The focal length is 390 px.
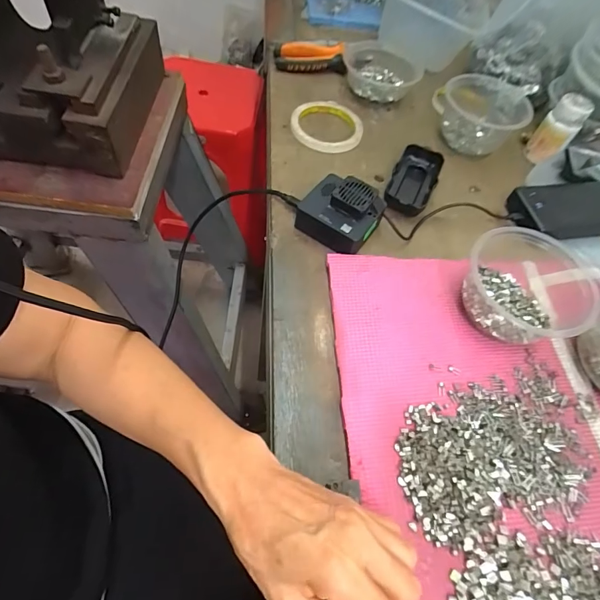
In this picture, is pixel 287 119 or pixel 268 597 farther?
pixel 287 119

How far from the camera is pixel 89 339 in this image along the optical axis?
298 mm

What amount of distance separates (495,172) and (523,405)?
32.7cm

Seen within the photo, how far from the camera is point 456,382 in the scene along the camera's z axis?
0.358m

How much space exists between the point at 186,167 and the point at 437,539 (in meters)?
0.628

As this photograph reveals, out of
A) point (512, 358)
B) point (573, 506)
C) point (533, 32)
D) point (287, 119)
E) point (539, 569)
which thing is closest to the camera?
point (539, 569)

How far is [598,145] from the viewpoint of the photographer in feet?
1.827

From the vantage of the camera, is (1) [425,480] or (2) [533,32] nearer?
(1) [425,480]

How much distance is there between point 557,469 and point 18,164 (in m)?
0.650

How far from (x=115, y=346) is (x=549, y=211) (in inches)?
19.18

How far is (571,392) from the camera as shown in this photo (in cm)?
36.5

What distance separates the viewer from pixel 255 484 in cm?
24.7

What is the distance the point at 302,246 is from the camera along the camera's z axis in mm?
434

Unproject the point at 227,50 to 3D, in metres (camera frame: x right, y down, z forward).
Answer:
(-0.261, -0.904, 1.430)

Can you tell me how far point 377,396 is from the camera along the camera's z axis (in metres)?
0.344

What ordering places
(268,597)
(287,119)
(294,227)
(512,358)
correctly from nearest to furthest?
1. (268,597)
2. (512,358)
3. (294,227)
4. (287,119)

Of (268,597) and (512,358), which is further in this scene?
(512,358)

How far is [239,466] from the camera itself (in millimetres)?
251

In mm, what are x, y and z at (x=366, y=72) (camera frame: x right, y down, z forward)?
(98, -338, 584)

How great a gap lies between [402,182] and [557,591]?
42.5cm

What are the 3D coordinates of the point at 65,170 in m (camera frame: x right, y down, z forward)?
(-0.292, -0.161, 0.490)

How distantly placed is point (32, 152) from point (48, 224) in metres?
0.086

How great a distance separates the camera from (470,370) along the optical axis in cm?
36.7
